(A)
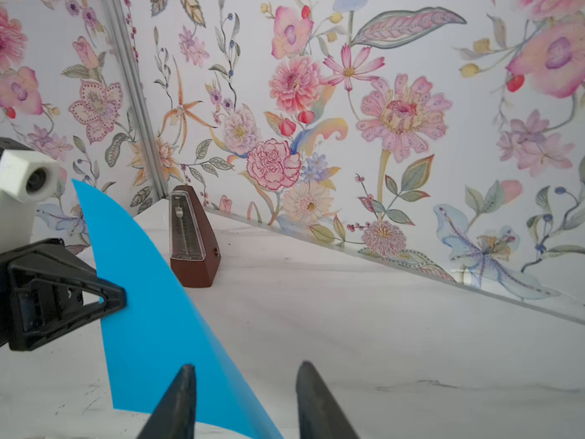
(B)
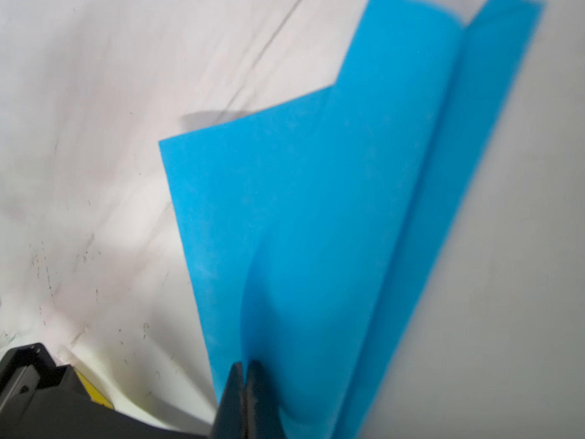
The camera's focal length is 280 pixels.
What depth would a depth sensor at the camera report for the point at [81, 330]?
It's roughly 16.7 cm from the lens.
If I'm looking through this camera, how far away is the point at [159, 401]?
Close to 13.5 cm.
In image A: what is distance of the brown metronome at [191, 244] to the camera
It's 55.5 cm away.
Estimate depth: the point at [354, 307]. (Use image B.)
That's 7.4 cm.
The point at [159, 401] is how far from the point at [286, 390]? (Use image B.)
My estimate is 9.2 cm.
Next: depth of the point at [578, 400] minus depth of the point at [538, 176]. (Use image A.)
Looks like -7.1 cm.
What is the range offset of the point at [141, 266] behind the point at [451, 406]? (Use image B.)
4.5 cm, approximately.
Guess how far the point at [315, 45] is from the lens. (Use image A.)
I'd estimate 55.8 cm.
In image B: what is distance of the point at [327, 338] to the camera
Its depth is about 7.8 cm.
